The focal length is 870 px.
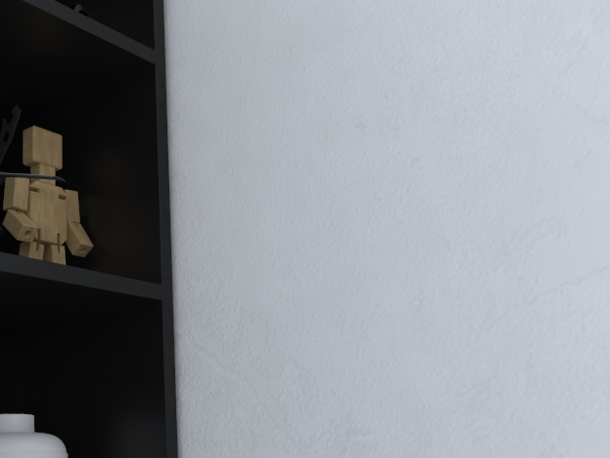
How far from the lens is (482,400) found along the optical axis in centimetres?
81

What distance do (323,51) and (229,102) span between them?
137 millimetres

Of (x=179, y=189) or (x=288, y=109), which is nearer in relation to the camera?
(x=288, y=109)

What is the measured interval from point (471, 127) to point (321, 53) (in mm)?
212

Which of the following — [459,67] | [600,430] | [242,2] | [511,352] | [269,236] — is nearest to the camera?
[600,430]

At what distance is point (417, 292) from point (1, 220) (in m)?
0.67

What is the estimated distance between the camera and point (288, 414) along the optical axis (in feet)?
3.03

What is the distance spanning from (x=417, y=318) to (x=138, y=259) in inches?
14.8

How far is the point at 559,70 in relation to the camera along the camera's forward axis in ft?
2.73

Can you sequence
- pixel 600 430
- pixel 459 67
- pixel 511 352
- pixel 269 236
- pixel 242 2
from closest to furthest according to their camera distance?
pixel 600 430 < pixel 511 352 < pixel 459 67 < pixel 269 236 < pixel 242 2

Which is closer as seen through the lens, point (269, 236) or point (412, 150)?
point (412, 150)

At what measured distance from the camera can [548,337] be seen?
0.79 meters

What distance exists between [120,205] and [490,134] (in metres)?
0.48

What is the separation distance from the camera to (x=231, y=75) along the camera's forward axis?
3.49ft

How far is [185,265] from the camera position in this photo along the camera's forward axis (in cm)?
105

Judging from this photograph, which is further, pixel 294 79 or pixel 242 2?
pixel 242 2

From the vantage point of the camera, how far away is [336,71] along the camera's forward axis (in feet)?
3.20

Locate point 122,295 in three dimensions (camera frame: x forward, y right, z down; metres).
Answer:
(0.98, -0.21, 0.08)

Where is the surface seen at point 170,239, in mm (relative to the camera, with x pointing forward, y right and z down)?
(1060, -165, 12)

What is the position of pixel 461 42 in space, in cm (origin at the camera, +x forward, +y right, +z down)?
(90, 15, -18)

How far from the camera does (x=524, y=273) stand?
2.66ft

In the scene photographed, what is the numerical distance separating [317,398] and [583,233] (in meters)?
0.31

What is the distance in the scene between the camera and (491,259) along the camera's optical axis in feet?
2.73
